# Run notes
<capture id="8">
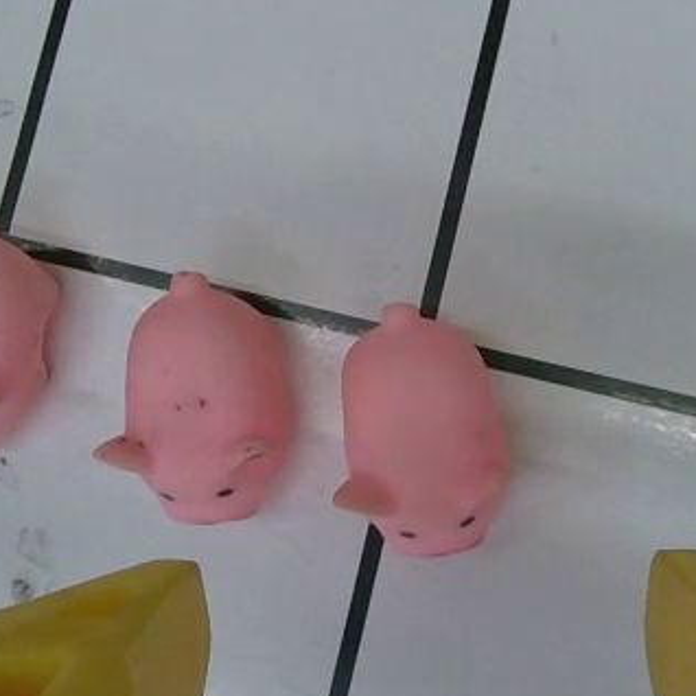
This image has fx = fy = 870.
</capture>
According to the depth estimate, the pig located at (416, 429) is six inches from the camera.
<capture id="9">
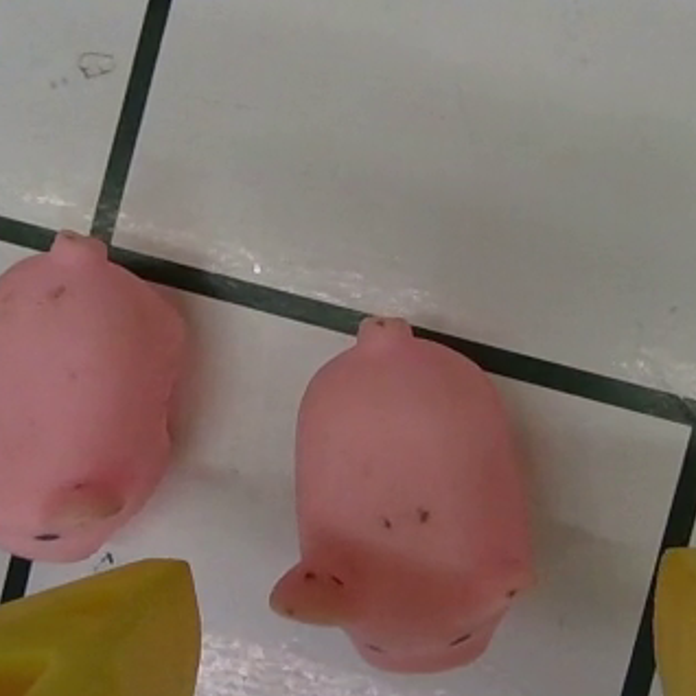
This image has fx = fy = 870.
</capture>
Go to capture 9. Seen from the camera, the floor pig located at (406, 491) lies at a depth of four inches.
